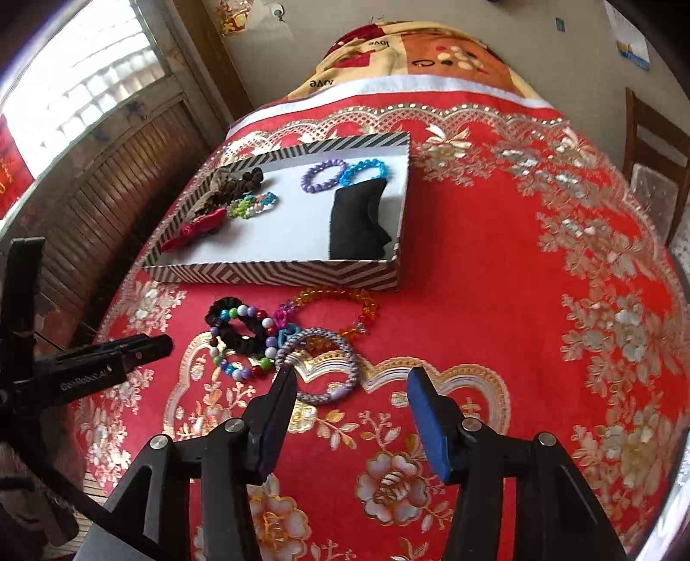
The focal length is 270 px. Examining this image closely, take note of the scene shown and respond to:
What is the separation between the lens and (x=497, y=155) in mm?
278

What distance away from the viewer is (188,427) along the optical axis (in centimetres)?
18.7

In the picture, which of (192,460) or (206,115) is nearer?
(192,460)

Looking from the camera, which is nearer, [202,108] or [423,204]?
[423,204]

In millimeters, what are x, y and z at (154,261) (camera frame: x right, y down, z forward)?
(-269, -63, 297)

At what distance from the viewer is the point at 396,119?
0.349 m

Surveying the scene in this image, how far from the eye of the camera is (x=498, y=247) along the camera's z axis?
0.671 feet

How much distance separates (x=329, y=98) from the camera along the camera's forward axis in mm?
402

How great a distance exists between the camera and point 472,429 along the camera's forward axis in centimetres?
7.1

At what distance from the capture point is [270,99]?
2.243ft

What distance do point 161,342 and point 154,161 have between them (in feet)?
2.016

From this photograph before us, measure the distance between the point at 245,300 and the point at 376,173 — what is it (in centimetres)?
21.4

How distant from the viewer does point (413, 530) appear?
0.115 m

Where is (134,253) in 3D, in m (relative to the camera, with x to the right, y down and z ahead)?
(-0.510, -0.126, 0.480)

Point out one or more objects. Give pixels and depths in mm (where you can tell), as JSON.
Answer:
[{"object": "black scrunchie", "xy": [242, 332], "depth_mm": 224}, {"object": "orange bead bracelet", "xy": [337, 311]}, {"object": "striped tray", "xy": [276, 274], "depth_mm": 217}, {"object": "patterned blanket", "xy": [405, 47]}, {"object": "black pouch", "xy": [357, 220], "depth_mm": 209}, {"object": "purple bracelet", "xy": [324, 174]}]

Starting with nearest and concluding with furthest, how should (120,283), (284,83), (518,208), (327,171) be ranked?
(518,208)
(327,171)
(120,283)
(284,83)

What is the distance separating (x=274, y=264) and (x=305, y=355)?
0.247 feet

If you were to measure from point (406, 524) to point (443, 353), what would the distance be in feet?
0.384
